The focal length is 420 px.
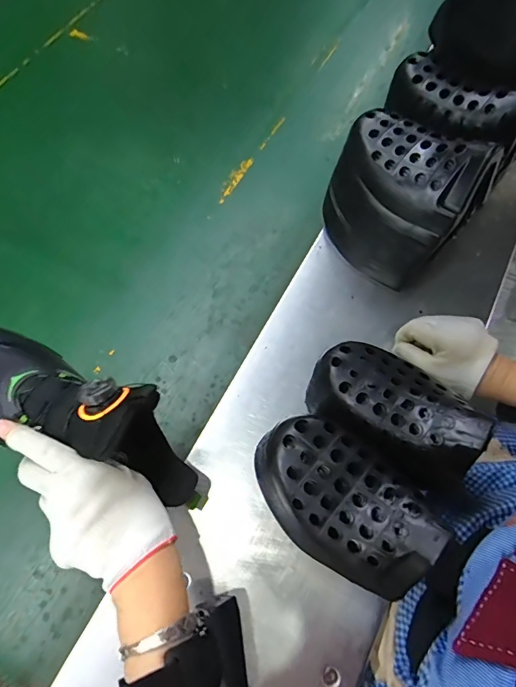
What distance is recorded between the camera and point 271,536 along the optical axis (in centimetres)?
41.7

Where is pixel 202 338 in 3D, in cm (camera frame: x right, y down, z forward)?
(-6.9, -0.7, 52.6)

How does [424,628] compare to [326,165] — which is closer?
[424,628]

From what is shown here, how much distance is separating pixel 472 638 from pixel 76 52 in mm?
962

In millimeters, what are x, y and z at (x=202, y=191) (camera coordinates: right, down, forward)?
(-81, -224, 618)

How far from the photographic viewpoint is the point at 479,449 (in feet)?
1.022

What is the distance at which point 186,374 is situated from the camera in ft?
1.675

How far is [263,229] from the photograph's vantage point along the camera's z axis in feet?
1.947

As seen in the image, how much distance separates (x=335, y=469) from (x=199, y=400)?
21.8 centimetres

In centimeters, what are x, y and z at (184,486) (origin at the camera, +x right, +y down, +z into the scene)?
(-6.5, 12.7, 37.5)

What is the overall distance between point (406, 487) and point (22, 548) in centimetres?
38.8

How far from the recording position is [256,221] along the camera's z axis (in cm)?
60.4

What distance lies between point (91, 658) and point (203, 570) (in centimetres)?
12.9

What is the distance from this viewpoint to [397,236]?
1.521ft

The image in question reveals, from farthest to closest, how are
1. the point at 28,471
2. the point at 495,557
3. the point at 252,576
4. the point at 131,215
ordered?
the point at 131,215, the point at 252,576, the point at 28,471, the point at 495,557

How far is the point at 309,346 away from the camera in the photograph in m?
0.492

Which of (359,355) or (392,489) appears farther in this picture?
(359,355)

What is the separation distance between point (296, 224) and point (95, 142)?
1.152ft

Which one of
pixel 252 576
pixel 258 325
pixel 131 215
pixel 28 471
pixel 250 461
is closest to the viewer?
pixel 28 471

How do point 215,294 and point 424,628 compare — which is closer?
point 424,628

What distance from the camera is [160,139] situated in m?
0.662

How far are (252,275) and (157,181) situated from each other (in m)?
0.213

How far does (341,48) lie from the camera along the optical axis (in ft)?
2.503
